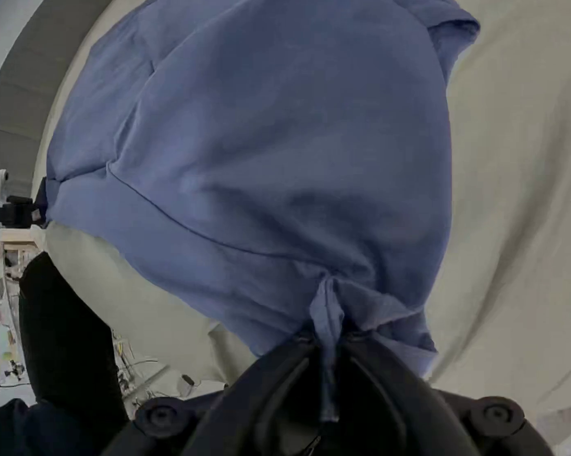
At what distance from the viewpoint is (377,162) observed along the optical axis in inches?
3.54

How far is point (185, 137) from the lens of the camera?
0.105 m

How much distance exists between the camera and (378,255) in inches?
3.73

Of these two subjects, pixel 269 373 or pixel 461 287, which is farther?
pixel 461 287

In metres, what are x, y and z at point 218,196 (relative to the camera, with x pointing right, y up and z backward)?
(-0.033, 0.015, -0.109)

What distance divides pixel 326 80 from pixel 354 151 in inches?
1.38

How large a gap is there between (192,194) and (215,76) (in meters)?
0.059

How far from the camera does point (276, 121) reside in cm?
9.5

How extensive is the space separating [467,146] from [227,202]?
0.392 ft

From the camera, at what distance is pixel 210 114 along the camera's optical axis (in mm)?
100

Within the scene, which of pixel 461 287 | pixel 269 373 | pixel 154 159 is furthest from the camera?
pixel 154 159

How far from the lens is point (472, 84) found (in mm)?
77

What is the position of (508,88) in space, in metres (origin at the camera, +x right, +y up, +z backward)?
(0.114, 0.077, -0.067)

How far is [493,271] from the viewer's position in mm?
80

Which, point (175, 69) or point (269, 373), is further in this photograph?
point (175, 69)

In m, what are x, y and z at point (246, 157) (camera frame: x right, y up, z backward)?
(-0.018, 0.032, -0.103)

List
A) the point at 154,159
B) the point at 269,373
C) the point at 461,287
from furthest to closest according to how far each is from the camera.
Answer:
the point at 154,159 > the point at 461,287 > the point at 269,373

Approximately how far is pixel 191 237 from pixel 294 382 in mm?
88

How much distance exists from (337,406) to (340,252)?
72 mm

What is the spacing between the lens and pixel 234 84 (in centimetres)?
9.4

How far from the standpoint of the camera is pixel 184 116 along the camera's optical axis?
0.339 feet

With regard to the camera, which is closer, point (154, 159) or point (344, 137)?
point (344, 137)
